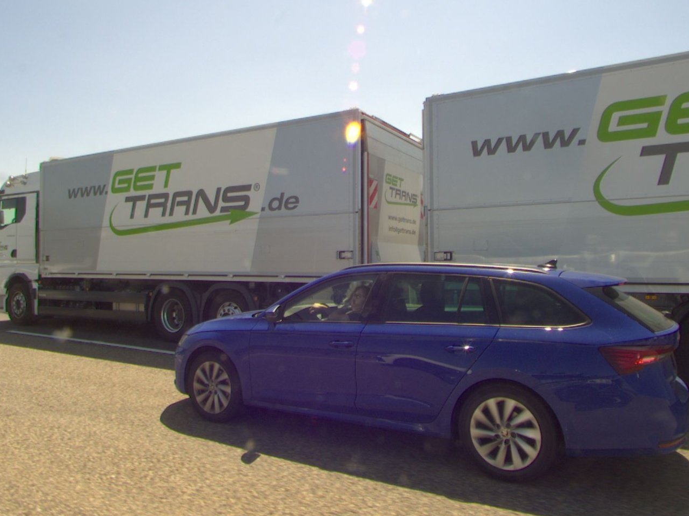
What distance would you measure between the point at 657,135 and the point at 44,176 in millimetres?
11611

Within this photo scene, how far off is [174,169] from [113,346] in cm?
327

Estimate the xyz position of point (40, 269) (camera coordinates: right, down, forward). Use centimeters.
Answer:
(-685, 24, 1171)

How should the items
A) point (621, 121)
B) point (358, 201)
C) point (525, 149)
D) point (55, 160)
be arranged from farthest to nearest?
point (55, 160), point (358, 201), point (525, 149), point (621, 121)

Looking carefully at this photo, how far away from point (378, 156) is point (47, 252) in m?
8.07

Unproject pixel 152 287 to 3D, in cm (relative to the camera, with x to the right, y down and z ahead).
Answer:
(-401, 59, 1096)

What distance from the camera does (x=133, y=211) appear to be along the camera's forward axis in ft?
33.7

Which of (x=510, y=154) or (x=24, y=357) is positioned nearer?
(x=510, y=154)

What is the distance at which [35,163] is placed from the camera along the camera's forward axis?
11582mm

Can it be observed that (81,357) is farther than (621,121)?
Yes

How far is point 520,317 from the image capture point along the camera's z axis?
3.85 metres

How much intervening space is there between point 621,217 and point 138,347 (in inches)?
300

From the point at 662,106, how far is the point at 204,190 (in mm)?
6831

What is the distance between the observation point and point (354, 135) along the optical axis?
7798 mm

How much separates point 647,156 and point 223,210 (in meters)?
6.25

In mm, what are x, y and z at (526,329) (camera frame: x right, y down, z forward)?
(1238, 473, 3678)

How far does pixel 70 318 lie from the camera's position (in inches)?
532

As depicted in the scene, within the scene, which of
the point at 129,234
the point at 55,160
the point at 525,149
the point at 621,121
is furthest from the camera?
the point at 55,160

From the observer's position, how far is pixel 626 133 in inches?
238

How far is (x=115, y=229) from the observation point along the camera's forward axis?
34.6 feet

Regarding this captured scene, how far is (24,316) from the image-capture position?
12108 mm

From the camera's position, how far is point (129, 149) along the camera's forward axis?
10.3 meters

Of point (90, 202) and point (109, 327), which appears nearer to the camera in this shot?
point (90, 202)
